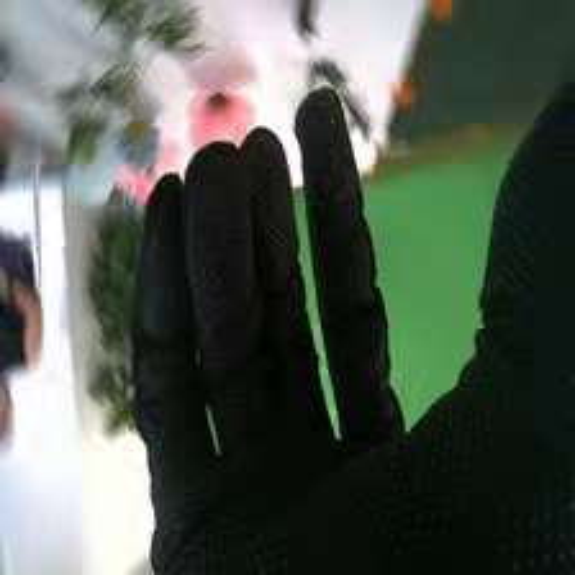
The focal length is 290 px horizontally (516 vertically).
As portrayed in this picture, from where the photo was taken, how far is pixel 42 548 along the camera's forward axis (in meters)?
2.500

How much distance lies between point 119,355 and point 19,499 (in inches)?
39.27

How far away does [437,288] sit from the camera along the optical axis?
544 mm

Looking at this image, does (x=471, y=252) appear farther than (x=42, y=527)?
No

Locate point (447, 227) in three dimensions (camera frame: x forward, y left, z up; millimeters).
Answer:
(533, -291, 61)

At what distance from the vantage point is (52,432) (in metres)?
2.518

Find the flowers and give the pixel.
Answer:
(219, 116)

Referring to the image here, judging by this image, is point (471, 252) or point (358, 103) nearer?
point (358, 103)

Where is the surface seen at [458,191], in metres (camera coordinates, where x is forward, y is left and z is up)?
(0.528, -0.307, 0.097)

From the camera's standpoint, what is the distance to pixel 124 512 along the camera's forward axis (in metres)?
2.847

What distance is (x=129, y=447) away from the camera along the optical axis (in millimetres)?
2934

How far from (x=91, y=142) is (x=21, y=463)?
328.8 centimetres

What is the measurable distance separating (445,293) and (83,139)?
1.834 feet

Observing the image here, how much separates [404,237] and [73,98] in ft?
1.630

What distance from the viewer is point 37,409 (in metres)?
2.515

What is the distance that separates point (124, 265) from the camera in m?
2.787

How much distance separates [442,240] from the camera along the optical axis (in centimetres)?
53.5

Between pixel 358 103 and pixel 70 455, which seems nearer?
pixel 358 103
